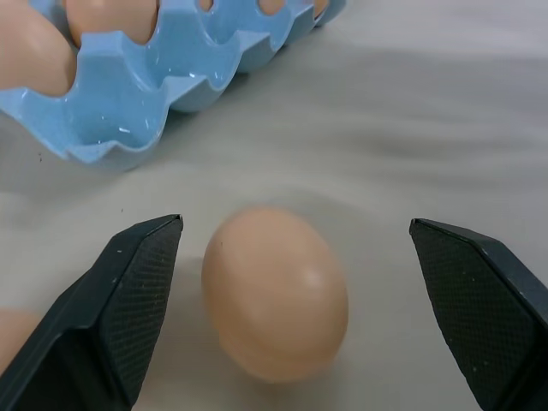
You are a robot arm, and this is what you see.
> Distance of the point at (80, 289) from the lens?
Roughly 6.2 cm.
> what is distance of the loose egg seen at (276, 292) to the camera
Estimated at 8.4 cm.
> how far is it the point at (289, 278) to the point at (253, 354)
Straight line: 2.1 cm.
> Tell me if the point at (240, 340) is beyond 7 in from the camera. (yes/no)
no
